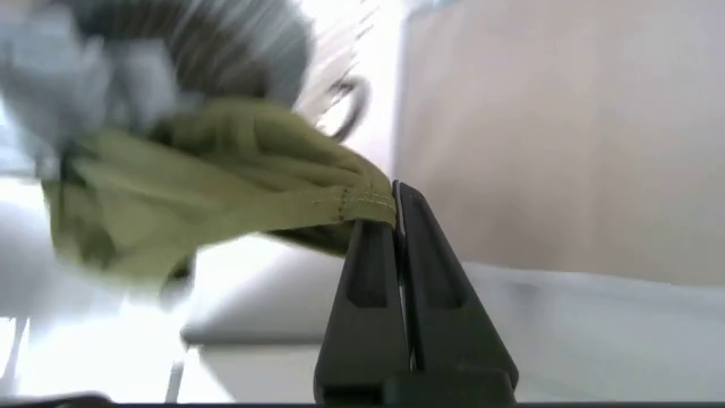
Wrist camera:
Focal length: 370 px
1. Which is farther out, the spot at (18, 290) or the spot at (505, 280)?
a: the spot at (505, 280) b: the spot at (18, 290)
a
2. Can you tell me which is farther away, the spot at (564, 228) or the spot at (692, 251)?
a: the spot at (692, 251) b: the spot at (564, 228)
b
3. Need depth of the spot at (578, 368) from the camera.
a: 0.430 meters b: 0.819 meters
b
